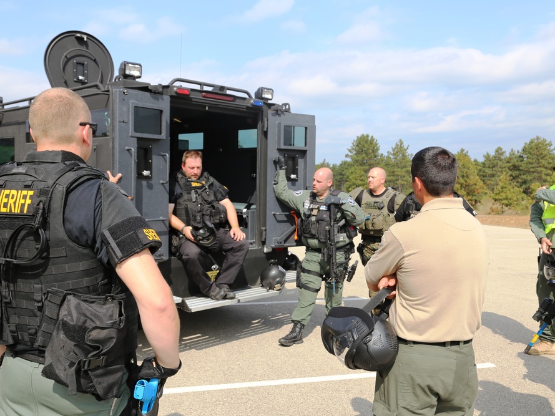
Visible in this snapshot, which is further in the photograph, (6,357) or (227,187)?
(227,187)

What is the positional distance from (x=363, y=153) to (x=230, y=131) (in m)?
45.1

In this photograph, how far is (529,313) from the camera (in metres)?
6.90

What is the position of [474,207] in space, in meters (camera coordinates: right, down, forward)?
(12.60, -0.04, 32.27)

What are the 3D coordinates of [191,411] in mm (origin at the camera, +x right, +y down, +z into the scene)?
(-635, 1504, 3682)

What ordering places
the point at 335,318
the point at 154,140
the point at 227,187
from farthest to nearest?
the point at 227,187, the point at 154,140, the point at 335,318

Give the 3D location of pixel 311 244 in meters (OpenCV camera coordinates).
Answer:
(0.38, 0.41, 5.64)

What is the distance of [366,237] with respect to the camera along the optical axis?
651 cm

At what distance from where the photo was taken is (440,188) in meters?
2.34

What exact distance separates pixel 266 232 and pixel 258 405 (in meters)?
2.35

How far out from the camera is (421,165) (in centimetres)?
237

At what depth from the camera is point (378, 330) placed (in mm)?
2263

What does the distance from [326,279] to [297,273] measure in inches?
13.5

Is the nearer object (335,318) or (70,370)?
(70,370)

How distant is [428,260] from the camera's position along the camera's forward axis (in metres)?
2.24

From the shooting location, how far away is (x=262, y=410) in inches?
148

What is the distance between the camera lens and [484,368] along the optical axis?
4786 millimetres

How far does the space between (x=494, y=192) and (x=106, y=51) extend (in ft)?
92.8

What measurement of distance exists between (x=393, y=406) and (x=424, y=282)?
1.95 feet

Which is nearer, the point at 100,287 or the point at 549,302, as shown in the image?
the point at 100,287

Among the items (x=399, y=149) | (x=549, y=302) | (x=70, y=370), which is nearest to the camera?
(x=70, y=370)

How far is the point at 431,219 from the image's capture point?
2302 mm

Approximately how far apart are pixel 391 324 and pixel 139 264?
50.2 inches
